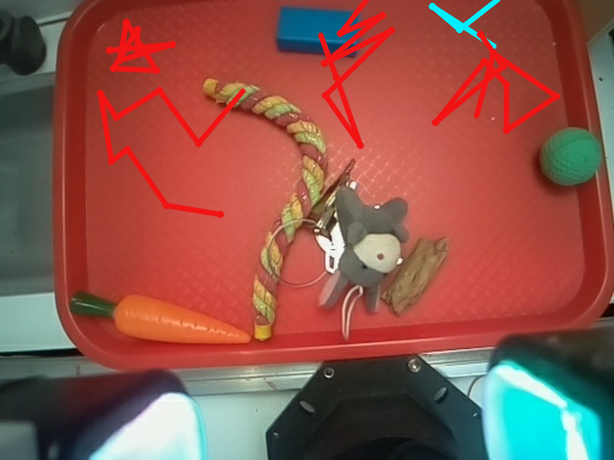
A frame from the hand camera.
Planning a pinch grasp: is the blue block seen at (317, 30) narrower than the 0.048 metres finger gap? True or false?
true

